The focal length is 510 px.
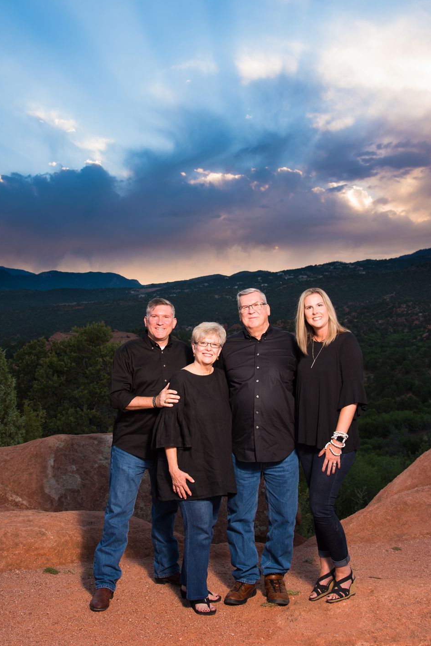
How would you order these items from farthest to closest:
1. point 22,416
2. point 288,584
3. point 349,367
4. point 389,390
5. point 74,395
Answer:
1. point 389,390
2. point 74,395
3. point 22,416
4. point 288,584
5. point 349,367

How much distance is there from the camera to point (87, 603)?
14.6ft

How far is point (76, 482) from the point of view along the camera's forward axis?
863 centimetres

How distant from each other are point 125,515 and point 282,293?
65508 millimetres

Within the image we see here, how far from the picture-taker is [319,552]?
14.2 feet

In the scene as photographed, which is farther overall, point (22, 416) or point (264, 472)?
point (22, 416)

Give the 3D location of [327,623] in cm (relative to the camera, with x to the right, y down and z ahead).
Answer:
(86, 229, 392)

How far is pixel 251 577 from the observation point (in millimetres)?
4363

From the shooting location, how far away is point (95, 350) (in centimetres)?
2596

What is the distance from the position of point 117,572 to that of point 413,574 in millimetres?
3110

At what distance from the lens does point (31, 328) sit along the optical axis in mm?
57247

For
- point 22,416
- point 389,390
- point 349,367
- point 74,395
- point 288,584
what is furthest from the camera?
point 389,390

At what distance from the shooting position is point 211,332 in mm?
3993

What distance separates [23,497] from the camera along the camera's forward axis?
8.37m

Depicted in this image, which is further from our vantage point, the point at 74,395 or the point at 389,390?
the point at 389,390

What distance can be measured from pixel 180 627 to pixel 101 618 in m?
0.68

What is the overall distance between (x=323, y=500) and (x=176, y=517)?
501 cm

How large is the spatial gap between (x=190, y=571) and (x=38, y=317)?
2595 inches

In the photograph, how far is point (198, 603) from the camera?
4.17 metres

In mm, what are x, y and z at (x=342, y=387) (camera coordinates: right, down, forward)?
(993, 507, 4000)

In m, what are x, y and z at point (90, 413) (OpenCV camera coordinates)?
(-5.90, 4.27, 24.26)

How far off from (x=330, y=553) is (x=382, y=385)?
96.3ft

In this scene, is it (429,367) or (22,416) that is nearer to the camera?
(22,416)
